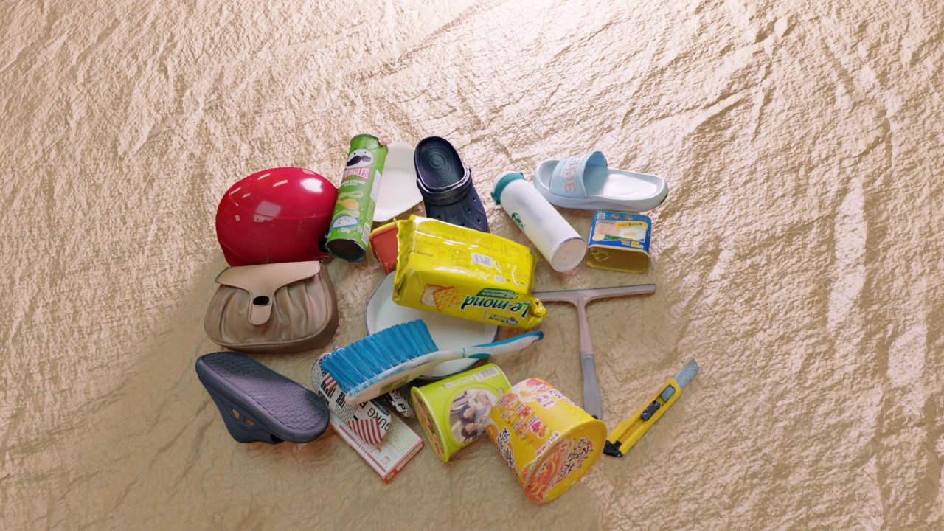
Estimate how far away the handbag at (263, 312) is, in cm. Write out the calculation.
Edge pixels: (204, 318), (338, 308)
Actual size across the view ≈ 21.4 cm
Apparent size = √((338 − 204)² + (318 − 308)²) = 134 px
Focal length ≈ 680 px
Depth = focal length × actual size / apparent size = 680 × 21.4 / 134 = 108.6 cm
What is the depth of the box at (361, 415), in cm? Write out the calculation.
Edge pixels: (312, 367), (388, 433)
Actual size across the view ≈ 14.4 cm
Apparent size = √((388 − 312)² + (433 − 367)²) = 101 px
Depth = focal length × actual size / apparent size = 680 × 14.4 / 101 = 97.0 cm
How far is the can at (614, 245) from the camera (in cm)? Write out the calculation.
Edge pixels: (588, 242), (650, 242)
Actual size across the view ≈ 10.1 cm
Apparent size = 650 − 588 = 62 px
Depth = focal length × actual size / apparent size = 680 × 10.1 / 62 = 110.8 cm
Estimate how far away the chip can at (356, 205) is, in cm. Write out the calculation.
Edge pixels: (369, 134), (342, 259)
Actual size across the view ≈ 22.2 cm
Apparent size = √((369 − 342)² + (259 − 134)²) = 128 px
Depth = focal length × actual size / apparent size = 680 × 22.2 / 128 = 117.9 cm
